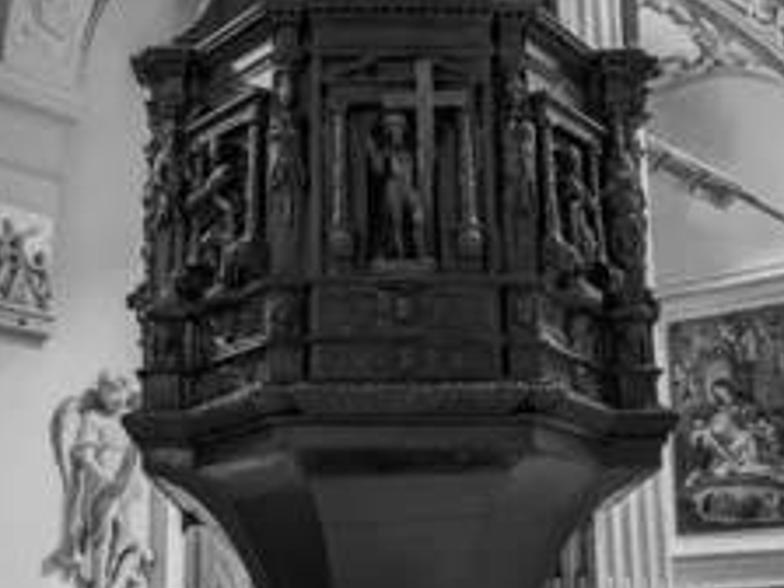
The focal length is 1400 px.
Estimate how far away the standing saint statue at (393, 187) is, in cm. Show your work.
Edges: (392, 111), (400, 264)
Real size: about 29.2 cm
Apparent size = sqrt((400 - 392)^2 + (264 - 111)^2) = 153 px
Distance = focal length * real size / apparent size = 1400 * 29.2 / 153 = 267.2 cm
